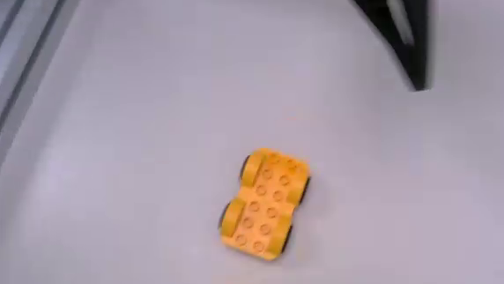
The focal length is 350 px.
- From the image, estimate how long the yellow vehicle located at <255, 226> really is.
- approximately 9.2 cm
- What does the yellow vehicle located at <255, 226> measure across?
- approximately 5.2 cm
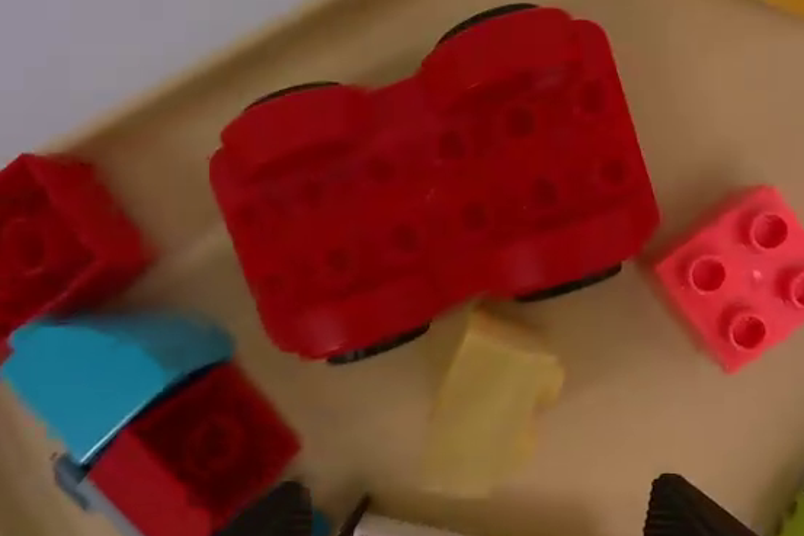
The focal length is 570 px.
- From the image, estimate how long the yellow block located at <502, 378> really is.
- approximately 4.8 cm
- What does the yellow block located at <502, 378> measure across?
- approximately 2.6 cm
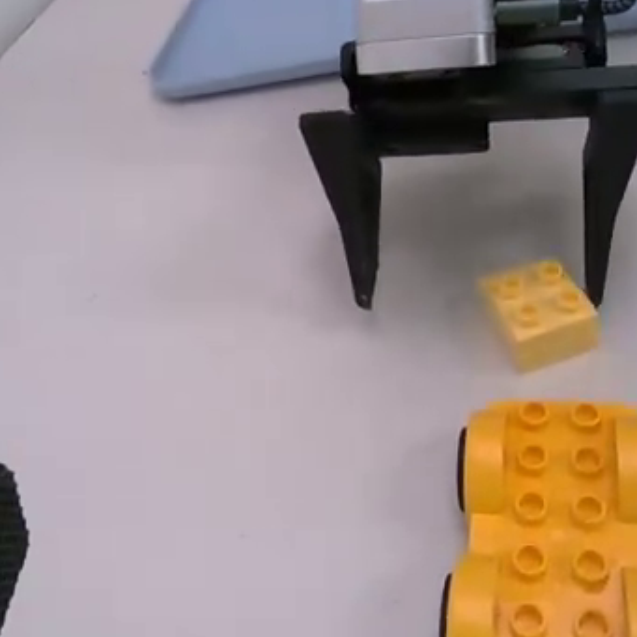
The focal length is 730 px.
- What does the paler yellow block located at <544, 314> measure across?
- approximately 3.4 cm
